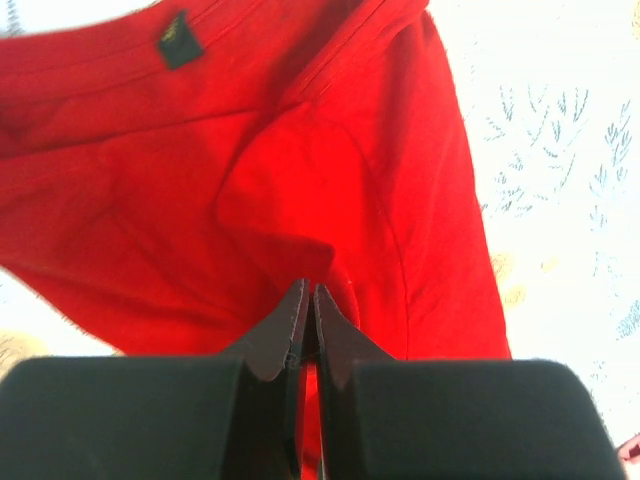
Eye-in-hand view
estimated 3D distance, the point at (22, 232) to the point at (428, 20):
19.6 centimeters
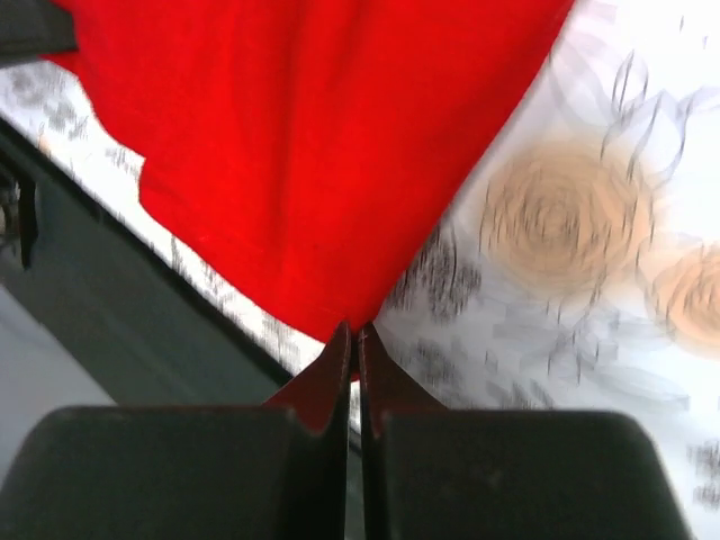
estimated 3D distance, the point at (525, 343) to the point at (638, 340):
2.8 centimeters
